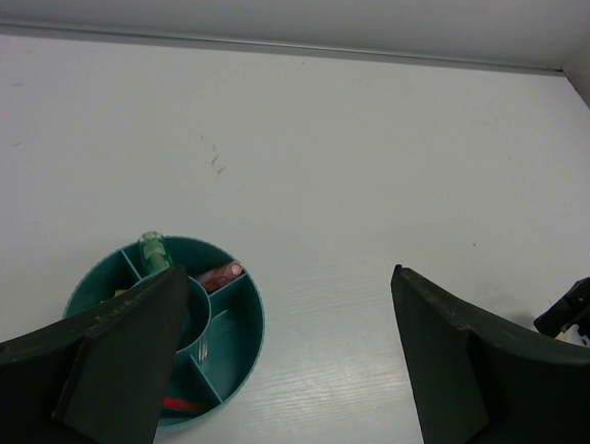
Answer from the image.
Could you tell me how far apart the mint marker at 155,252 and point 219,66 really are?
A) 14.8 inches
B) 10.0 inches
A) 14.8 inches

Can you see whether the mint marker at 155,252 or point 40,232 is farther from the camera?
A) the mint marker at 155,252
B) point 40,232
B) point 40,232

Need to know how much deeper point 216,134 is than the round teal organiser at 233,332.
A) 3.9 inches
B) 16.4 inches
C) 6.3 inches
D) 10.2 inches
C) 6.3 inches

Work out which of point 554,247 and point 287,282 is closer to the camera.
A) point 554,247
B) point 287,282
B) point 287,282

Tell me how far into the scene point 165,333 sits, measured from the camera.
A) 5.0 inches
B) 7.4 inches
A) 5.0 inches

